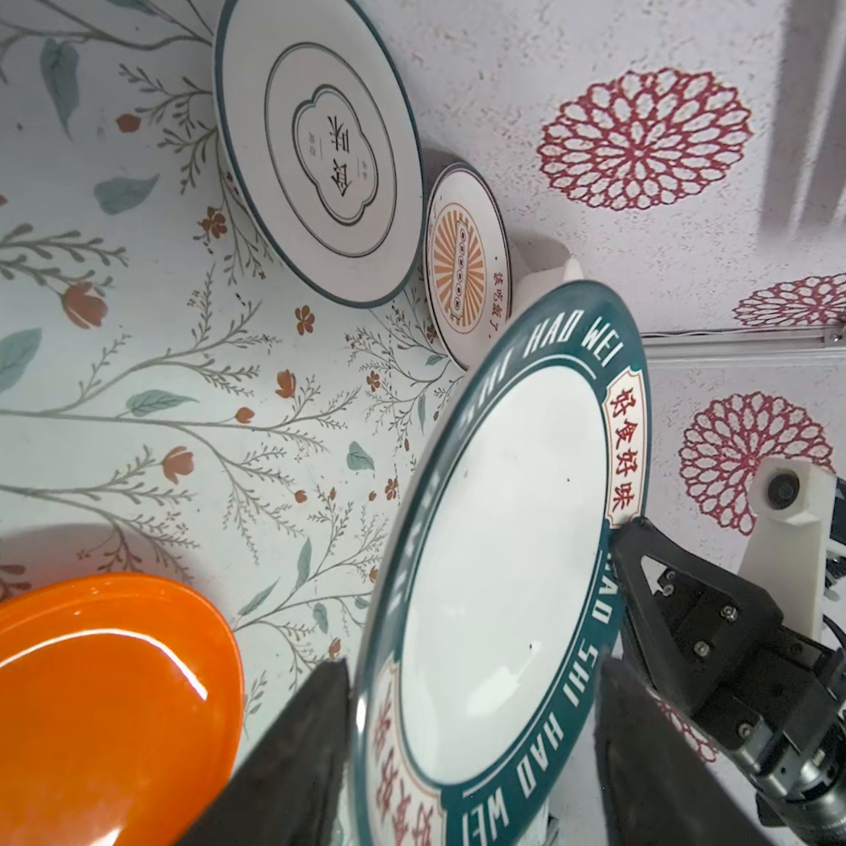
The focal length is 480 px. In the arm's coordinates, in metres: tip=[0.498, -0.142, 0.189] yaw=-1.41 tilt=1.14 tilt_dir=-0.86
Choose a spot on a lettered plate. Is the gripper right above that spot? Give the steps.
Lettered plate: at (499, 603)
Going straight down, the gripper lands at: (26, 562)
Error right in the image ≈ 0.061 m
Error up in the image ≈ -0.007 m
Image right, in the arm's axes = (cos(yaw), sin(yaw)) = (cos(-1.41), sin(-1.41)) = (0.160, -0.987)
Image up, in the arm's axes = (-sin(yaw), cos(yaw)) = (0.987, 0.160)
Move = error right × image right + error up × image up = 0.061 × (0.160, -0.987) + (-0.007) × (0.987, 0.160) = (0.003, -0.061) m
New position = tip + move = (0.498, -0.142) + (0.003, -0.061) = (0.501, -0.203) m
Distance to move = √(0.003² + (-0.061)²) = 0.061 m
Lined up (within 0.02 m)? 0.061 ≥ 0.02, so no
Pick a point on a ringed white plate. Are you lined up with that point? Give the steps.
Ringed white plate: at (465, 235)
Going straight down, the gripper lands at: (26, 562)
Error right in the image ≈ 0.322 m
Error up in the image ≈ 0.219 m
Image right, in the arm's axes = (cos(yaw), sin(yaw)) = (cos(-1.41), sin(-1.41)) = (0.160, -0.987)
Image up, in the arm's axes = (-sin(yaw), cos(yaw)) = (0.987, 0.160)
Move = error right × image right + error up × image up = 0.322 × (0.160, -0.987) + 0.219 × (0.987, 0.160) = (0.268, -0.283) m
New position = tip + move = (0.498, -0.142) + (0.268, -0.283) = (0.766, -0.425) m
Distance to move = √(0.268² + (-0.283)²) = 0.390 m
Lined up (within 0.02 m)? 0.390 ≥ 0.02, so no
